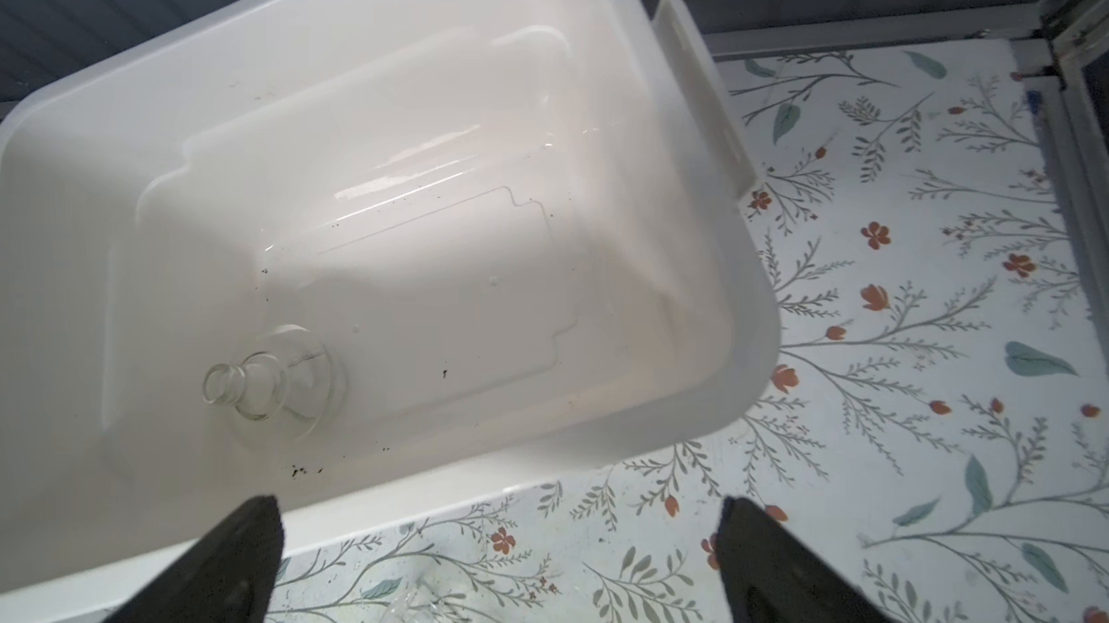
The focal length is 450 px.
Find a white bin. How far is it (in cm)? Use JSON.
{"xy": [55, 153], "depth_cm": 25.3}
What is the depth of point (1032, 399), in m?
0.252
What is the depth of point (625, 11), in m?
0.174
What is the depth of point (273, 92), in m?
0.254
